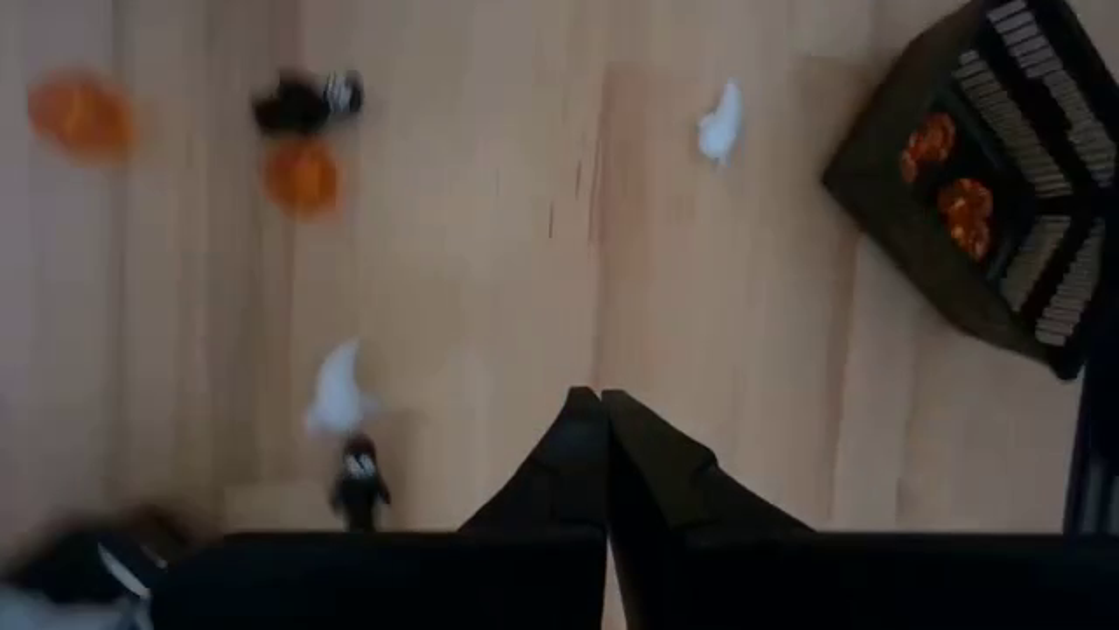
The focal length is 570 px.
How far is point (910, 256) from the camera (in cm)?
27.0
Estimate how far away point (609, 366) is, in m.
0.238
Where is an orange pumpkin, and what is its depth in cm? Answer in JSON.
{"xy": [79, 112], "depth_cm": 16.8}
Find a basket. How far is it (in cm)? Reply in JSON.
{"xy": [1004, 70], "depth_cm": 26.0}
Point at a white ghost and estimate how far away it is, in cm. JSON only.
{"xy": [340, 408], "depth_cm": 20.3}
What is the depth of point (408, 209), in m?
0.204
